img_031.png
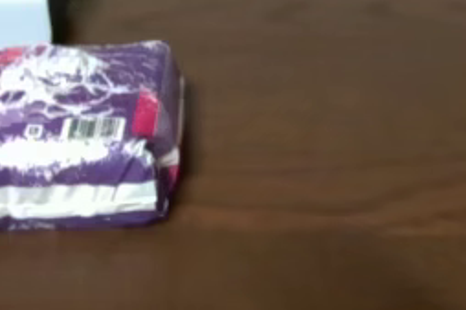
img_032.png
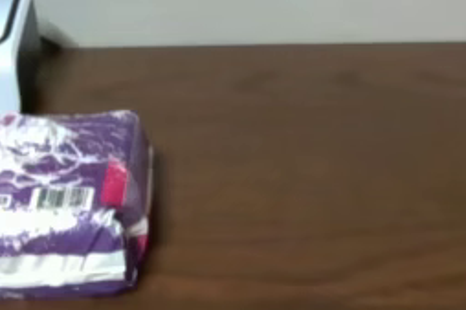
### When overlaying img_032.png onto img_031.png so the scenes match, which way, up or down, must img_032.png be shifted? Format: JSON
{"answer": "up"}

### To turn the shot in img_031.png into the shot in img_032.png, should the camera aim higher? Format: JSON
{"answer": "yes"}

